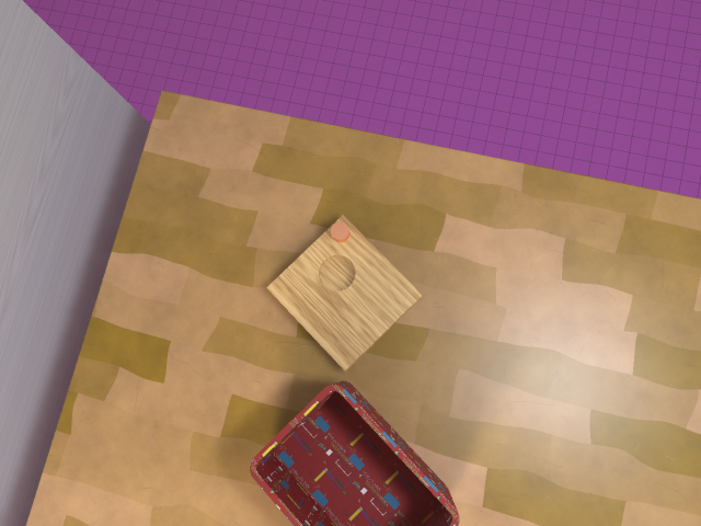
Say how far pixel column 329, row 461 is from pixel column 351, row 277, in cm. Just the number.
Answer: 27.0
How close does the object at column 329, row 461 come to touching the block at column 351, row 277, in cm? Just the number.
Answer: 1.5
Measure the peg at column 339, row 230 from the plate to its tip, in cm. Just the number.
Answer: 2.1
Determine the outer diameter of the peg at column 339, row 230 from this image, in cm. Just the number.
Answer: 2.7
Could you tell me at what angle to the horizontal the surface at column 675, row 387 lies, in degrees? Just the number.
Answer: 0
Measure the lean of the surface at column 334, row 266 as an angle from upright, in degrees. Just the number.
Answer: 90
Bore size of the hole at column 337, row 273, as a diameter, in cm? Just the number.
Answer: 5.5
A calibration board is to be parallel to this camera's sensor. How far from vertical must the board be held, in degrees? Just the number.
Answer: 79
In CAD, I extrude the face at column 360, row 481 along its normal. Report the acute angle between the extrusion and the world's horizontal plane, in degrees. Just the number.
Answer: 90
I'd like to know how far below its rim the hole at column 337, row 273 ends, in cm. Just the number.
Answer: 1.2
